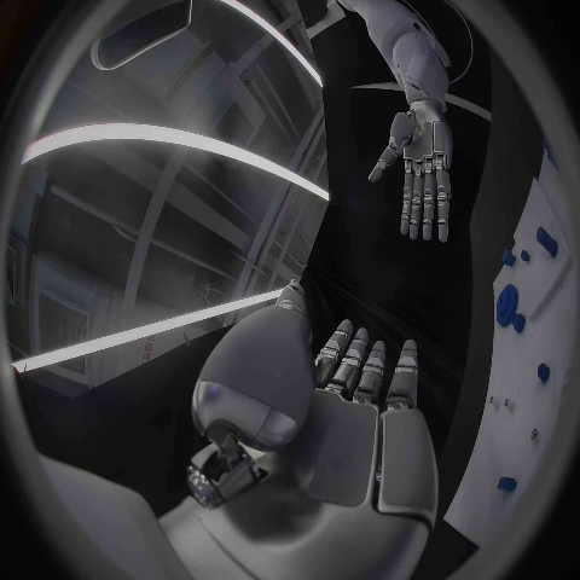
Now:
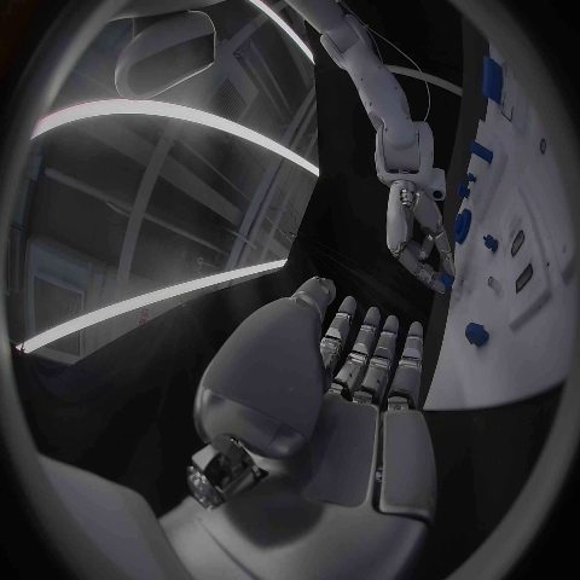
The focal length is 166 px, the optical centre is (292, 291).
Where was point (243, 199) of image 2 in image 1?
[251, 225]
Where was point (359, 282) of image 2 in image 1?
[372, 316]
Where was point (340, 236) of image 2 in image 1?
[351, 266]
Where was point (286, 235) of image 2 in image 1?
[296, 259]
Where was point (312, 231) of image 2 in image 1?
[322, 261]
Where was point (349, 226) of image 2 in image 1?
[361, 256]
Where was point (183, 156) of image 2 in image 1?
[190, 181]
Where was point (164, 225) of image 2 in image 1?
[172, 250]
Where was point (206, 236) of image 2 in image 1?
[213, 262]
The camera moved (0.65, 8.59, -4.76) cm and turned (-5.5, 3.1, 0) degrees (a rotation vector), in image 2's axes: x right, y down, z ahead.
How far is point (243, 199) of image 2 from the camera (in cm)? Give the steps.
Match in image 1: (251, 225)
Lens distortion: too large to triangulate
Depth ≈ 228.1 cm
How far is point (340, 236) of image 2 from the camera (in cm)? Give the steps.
Match in image 1: (351, 266)
Lens distortion: too large to triangulate
Depth ≈ 128.9 cm
